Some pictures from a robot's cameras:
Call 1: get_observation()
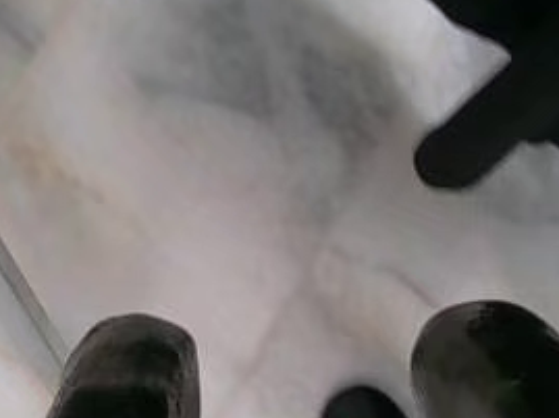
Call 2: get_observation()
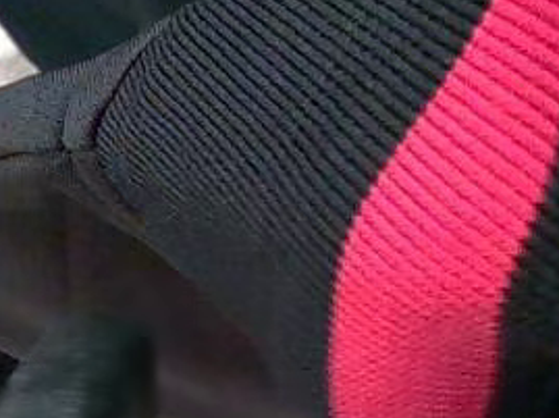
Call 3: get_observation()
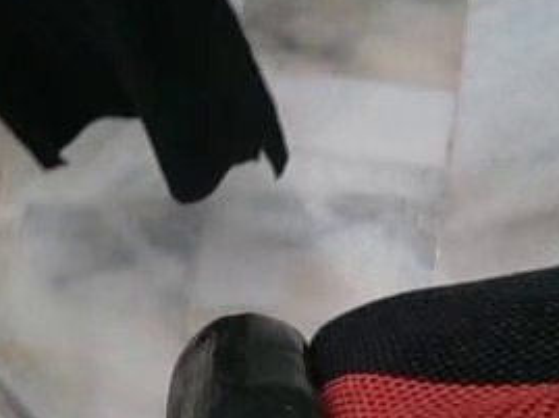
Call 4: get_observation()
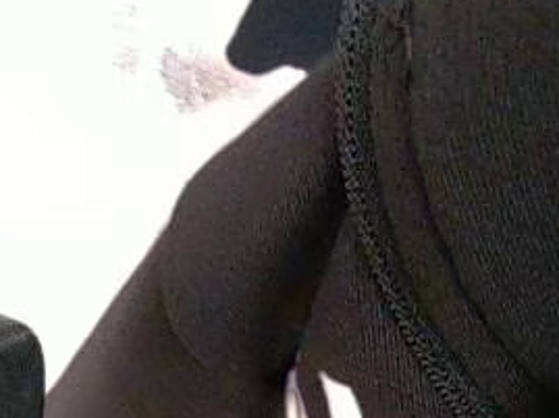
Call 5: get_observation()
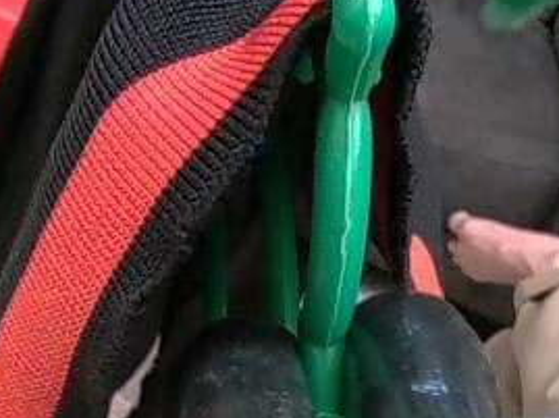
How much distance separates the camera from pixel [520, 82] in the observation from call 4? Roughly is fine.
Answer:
~7 cm
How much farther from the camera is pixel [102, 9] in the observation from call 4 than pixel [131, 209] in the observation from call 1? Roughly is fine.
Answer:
31 cm
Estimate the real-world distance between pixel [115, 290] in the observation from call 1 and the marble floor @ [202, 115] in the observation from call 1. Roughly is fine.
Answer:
~15 cm
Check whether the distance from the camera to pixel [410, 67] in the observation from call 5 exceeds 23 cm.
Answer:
no
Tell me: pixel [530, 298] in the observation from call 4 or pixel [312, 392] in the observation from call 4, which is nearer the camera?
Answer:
pixel [530, 298] in the observation from call 4
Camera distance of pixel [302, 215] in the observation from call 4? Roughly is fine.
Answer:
~10 cm
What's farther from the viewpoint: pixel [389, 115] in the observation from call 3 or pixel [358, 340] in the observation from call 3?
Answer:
pixel [389, 115] in the observation from call 3
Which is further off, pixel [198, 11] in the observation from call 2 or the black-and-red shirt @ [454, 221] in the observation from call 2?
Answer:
pixel [198, 11] in the observation from call 2
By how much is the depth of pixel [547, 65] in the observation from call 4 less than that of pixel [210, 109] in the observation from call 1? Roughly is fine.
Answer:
59 cm
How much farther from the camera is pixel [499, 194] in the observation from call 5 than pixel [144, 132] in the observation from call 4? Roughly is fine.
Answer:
14 cm
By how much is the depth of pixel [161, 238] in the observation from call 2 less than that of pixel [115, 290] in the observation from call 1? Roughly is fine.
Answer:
54 cm
